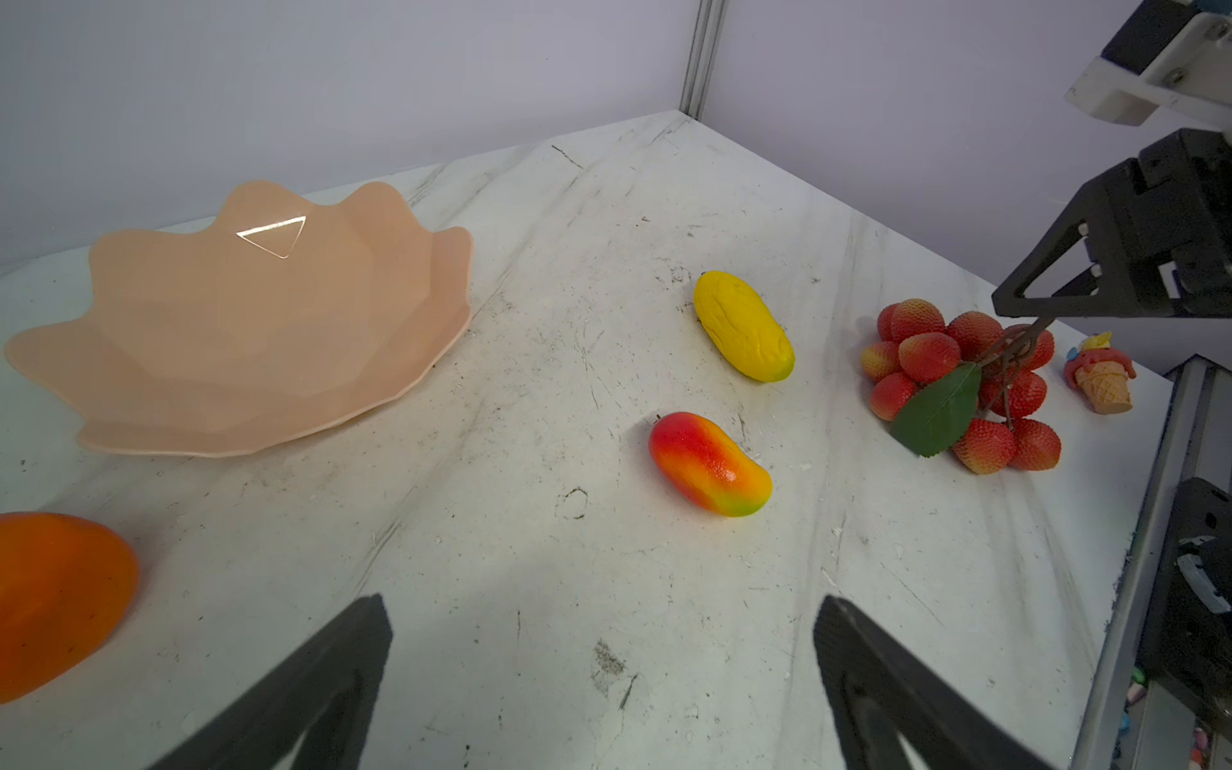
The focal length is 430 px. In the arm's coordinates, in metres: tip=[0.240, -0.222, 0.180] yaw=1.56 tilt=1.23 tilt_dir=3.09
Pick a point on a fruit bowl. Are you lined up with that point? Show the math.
Fruit bowl: at (258, 327)
Going straight down, the gripper lands at: (567, 738)
Error right in the image: about -0.247 m
Error up in the image: about 0.229 m
Image right, in the arm's axes = (cos(yaw), sin(yaw)) = (cos(1.56), sin(1.56)) = (0.011, 1.000)
Image up, in the arm's axes = (-sin(yaw), cos(yaw)) = (-1.000, 0.011)
Move = error right * image right + error up * image up = -0.247 * (0.011, 1.000) + 0.229 * (-1.000, 0.011) = (-0.232, -0.244) m
New position = tip + move = (0.240, -0.222) + (-0.232, -0.244) = (0.008, -0.466) m
Distance to move = sqrt((-0.232)^2 + (-0.244)^2) = 0.337 m
Lined up (within 0.02 m)? 0.337 >= 0.02, so no
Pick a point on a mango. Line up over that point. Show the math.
Mango: at (746, 332)
Going straight down, the gripper lands at: (567, 738)
Error right in the image: about 0.128 m
Error up in the image: about 0.236 m
Image right, in the arm's axes = (cos(yaw), sin(yaw)) = (cos(1.56), sin(1.56)) = (0.011, 1.000)
Image up, in the arm's axes = (-sin(yaw), cos(yaw)) = (-1.000, 0.011)
Move = error right * image right + error up * image up = 0.128 * (0.011, 1.000) + 0.236 * (-1.000, 0.011) = (-0.235, 0.131) m
New position = tip + move = (0.240, -0.222) + (-0.235, 0.131) = (0.005, -0.091) m
Distance to move = sqrt((-0.235)^2 + 0.131^2) = 0.269 m
Lined up before moving (within 0.02 m)? 0.269 >= 0.02, so no
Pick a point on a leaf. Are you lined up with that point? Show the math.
Leaf: at (930, 423)
Going straight down, the gripper lands at: (567, 738)
Error right in the image: about 0.258 m
Error up in the image: about 0.169 m
Image right, in the arm's axes = (cos(yaw), sin(yaw)) = (cos(1.56), sin(1.56)) = (0.011, 1.000)
Image up, in the arm's axes = (-sin(yaw), cos(yaw)) = (-1.000, 0.011)
Move = error right * image right + error up * image up = 0.258 * (0.011, 1.000) + 0.169 * (-1.000, 0.011) = (-0.166, 0.260) m
New position = tip + move = (0.240, -0.222) + (-0.166, 0.260) = (0.074, 0.038) m
Distance to move = sqrt((-0.166)^2 + 0.260^2) = 0.308 m
Lined up (within 0.02 m)? 0.308 >= 0.02, so no
